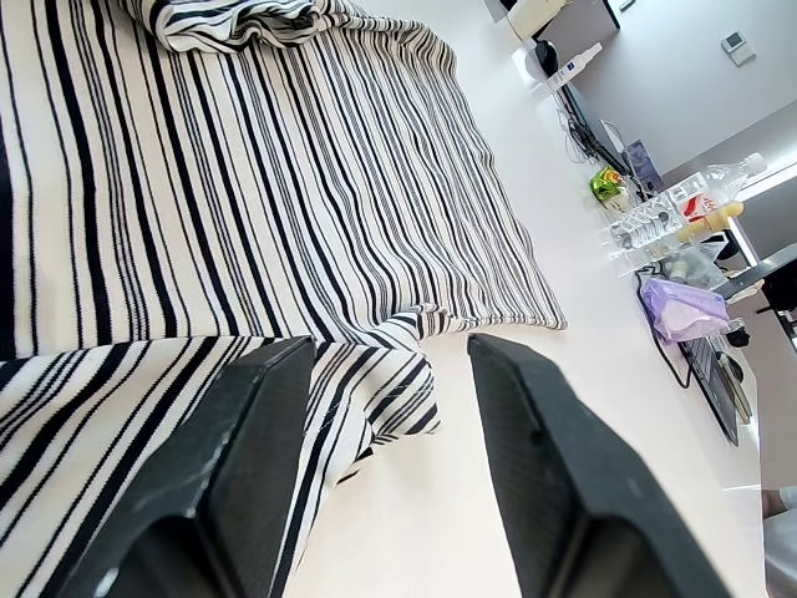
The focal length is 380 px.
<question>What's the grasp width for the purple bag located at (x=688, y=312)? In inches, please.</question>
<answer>approx. 4.7 inches</answer>
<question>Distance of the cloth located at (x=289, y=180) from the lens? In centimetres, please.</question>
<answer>approx. 18.7 centimetres</answer>
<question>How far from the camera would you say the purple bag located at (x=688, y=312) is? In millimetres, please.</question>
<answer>approx. 594 millimetres</answer>
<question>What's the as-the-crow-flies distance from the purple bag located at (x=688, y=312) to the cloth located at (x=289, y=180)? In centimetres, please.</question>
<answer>approx. 65.5 centimetres</answer>
